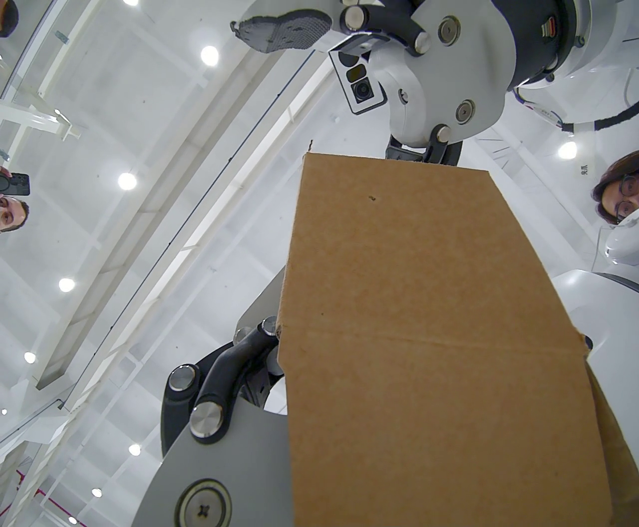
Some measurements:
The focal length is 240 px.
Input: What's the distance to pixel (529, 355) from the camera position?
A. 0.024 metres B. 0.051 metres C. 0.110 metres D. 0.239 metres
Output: B. 0.051 metres
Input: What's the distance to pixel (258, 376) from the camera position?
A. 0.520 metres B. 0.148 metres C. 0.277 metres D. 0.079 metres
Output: D. 0.079 metres
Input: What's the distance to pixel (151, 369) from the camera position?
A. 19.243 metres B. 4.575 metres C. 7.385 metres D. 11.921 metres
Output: B. 4.575 metres
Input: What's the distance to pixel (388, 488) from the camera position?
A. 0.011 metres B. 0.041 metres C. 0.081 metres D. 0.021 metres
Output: B. 0.041 metres
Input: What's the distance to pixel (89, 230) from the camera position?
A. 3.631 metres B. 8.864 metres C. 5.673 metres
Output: A. 3.631 metres
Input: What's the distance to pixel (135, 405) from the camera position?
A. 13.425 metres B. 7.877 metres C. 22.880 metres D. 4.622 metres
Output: D. 4.622 metres
